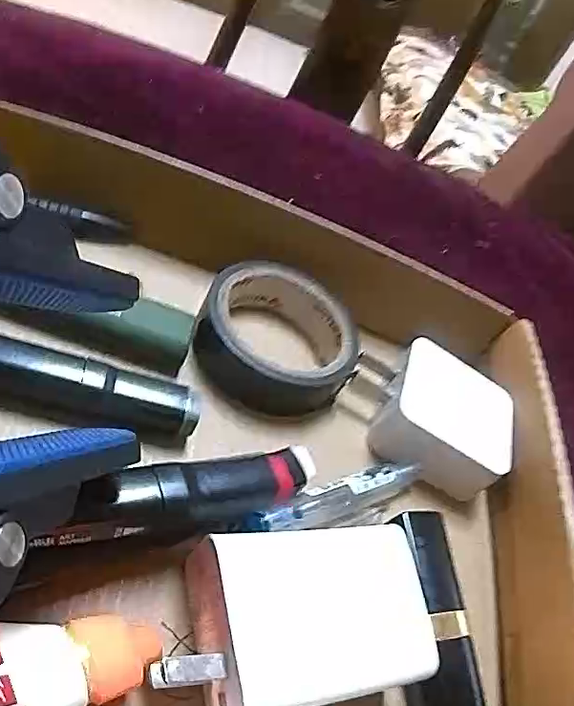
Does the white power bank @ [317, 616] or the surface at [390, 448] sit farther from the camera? The surface at [390, 448] is the farther one.
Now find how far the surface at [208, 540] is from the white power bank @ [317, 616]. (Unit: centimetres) approx 3.2 cm
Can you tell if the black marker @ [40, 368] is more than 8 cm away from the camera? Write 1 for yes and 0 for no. 1
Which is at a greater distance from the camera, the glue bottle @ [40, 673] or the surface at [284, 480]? The surface at [284, 480] sits farther back.
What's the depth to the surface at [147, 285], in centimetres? Its depth is about 21.2 cm.
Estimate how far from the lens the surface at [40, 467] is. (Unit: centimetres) I'd say 8.8 cm.
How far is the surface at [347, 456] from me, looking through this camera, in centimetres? About 19.7 cm.
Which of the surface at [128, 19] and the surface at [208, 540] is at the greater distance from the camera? Looks like the surface at [128, 19].
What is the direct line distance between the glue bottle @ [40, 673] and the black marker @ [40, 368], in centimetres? Around 8.7 cm.
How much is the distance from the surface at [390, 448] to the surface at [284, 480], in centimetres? Somewhere around 5.2 cm.
